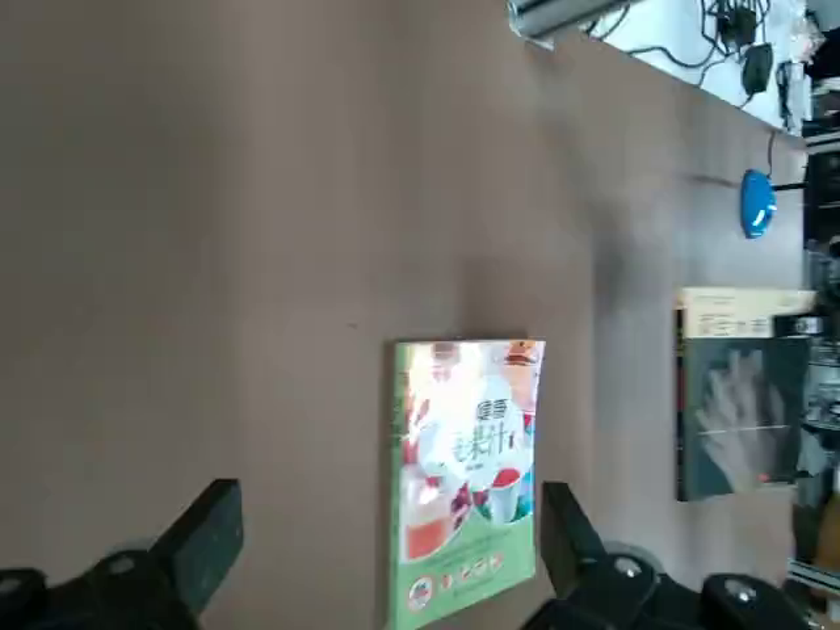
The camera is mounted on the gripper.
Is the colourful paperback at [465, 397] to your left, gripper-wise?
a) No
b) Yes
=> a)
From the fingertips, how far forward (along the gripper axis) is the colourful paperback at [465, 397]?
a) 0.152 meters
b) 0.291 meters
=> b)
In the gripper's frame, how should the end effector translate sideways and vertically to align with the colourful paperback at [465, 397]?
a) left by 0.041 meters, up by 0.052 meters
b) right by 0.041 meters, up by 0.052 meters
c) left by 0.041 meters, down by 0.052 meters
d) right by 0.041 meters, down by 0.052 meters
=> d)
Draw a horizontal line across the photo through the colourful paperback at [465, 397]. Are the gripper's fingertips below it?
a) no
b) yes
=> b)
